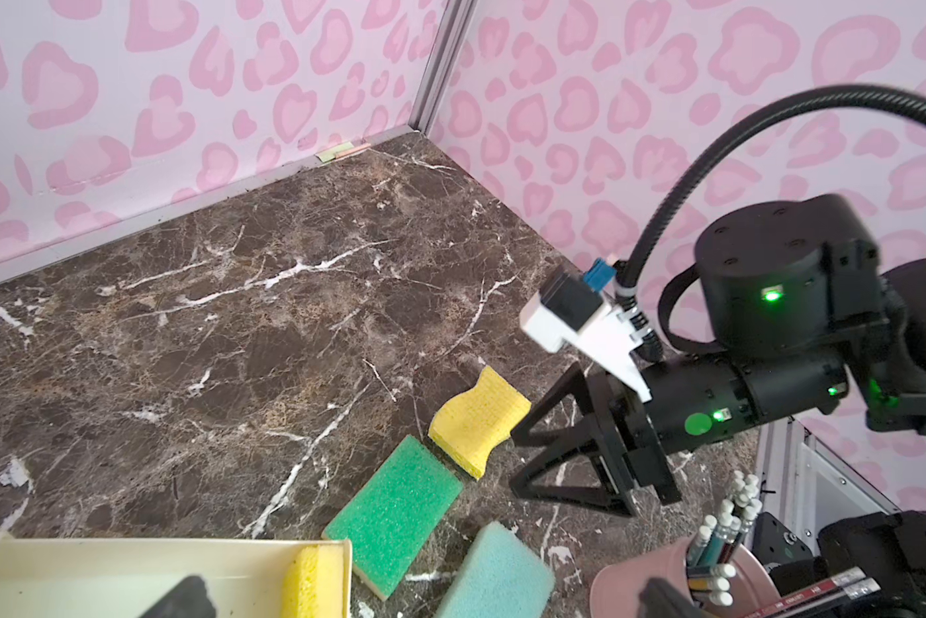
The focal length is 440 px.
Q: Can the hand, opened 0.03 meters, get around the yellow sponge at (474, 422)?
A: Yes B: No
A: B
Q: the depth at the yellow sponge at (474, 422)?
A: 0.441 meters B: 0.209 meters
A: A
